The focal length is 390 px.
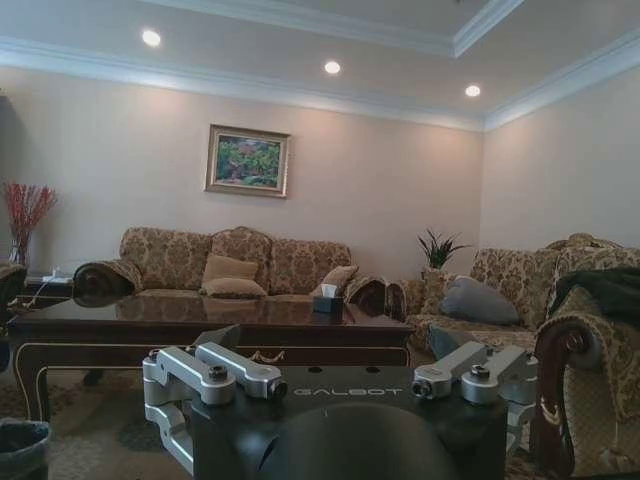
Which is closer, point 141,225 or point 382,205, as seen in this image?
point 141,225

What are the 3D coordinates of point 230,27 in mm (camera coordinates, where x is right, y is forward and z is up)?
(-654, 3029, 1678)

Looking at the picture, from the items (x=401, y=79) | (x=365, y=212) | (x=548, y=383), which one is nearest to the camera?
(x=548, y=383)

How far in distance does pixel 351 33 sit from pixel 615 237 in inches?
98.51

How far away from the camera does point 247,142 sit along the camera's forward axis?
12.722ft

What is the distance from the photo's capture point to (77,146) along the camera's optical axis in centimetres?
356.1

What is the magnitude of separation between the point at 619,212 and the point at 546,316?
1.16m

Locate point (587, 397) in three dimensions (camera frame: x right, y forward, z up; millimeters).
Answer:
(1015, 1439, -577)

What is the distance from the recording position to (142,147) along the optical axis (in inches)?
145.03

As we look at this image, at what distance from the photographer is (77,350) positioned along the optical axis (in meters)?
1.58

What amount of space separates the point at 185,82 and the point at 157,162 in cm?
82.9

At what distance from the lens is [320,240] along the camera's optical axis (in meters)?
4.02

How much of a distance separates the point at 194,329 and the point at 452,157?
3666 mm

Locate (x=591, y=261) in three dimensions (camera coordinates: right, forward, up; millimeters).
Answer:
(1503, 2102, -103)

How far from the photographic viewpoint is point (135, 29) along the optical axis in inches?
124.28

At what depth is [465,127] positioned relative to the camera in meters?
4.42

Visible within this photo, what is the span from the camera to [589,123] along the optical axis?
123.09 inches

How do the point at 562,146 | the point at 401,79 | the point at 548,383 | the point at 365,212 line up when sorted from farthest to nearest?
the point at 365,212
the point at 401,79
the point at 562,146
the point at 548,383

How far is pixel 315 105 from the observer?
13.268ft

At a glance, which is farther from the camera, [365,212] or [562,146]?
[365,212]

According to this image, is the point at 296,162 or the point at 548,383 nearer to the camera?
the point at 548,383

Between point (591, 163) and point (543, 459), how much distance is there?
2484 mm

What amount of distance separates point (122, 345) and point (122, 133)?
8.836ft
